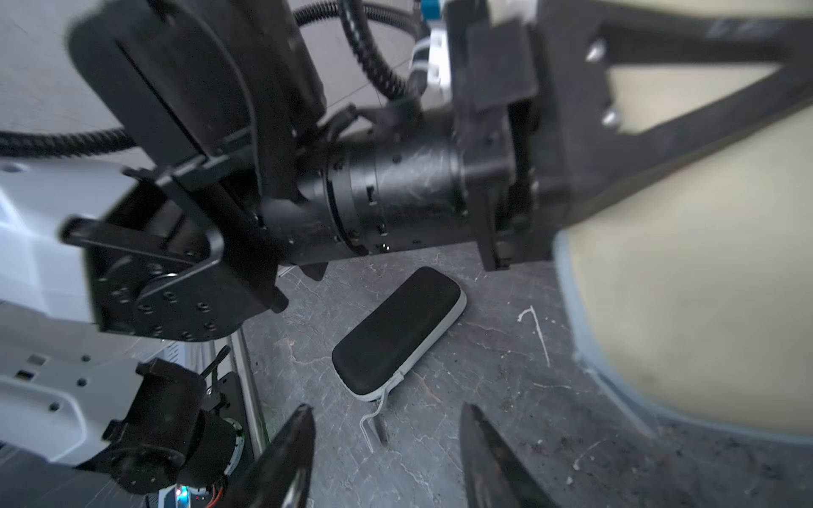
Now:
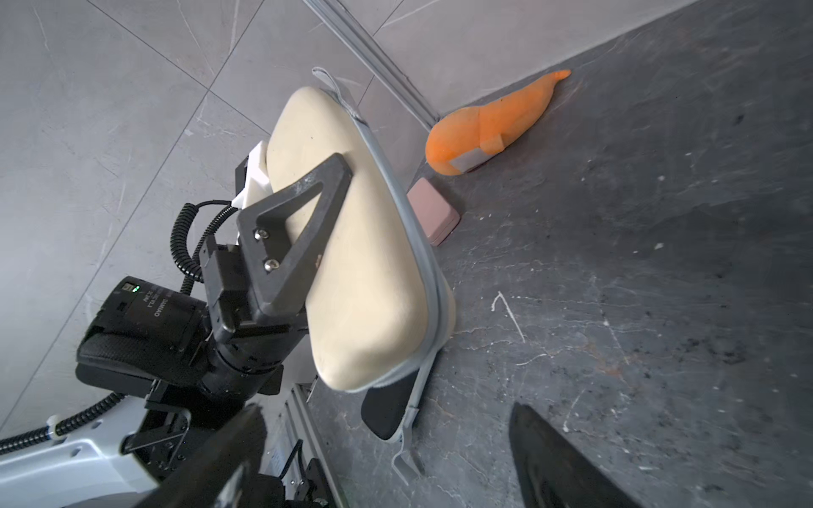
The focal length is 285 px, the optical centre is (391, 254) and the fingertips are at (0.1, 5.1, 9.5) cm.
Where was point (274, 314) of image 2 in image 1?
[576, 200]
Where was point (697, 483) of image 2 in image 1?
out of view
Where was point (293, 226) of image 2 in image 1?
[629, 88]
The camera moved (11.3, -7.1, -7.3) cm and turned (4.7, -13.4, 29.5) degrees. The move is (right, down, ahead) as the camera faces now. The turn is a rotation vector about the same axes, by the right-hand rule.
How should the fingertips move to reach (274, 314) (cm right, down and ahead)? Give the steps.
Match in image 1: (576, 200)
Lens distortion: small
Corrected for the turn = (576, 200) rotated by (-4.7, 13.4, -29.5) degrees = (621, 100)
Disparity in x = 621 − 274 = 347 px
Pixels from centre = 621 − 391 = 230 px
Depth = (focal length × move right − pixels from centre × move ahead) / disparity = (285 × 11.3 − 230 × (-7.3)) / 347 = (3220.5 − (-1679)) / 347 = 4899.5 / 347 = 14.1 cm
Right of the camera ≈ -5.8 cm
Down from the camera ≈ 2.8 cm
Offset = (right, down, depth) − fingertips = (-5.8, 2.8, 14.1) − (0.1, 5.1, 9.5) = (-5.9, -2.3, 4.6) cm
Between the fingers? no
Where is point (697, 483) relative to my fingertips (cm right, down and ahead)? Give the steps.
Match in image 1: out of view, so can't triangulate
Depth ≈ 18.5 cm
Right of the camera ≈ 19.9 cm
Down from the camera ≈ 13.8 cm
Offset = (right, down, depth) − fingertips = (19.9, 13.8, 18.5) − (0.1, 5.1, 9.5) = (19.8, 8.7, 9.0) cm
Between the fingers? no
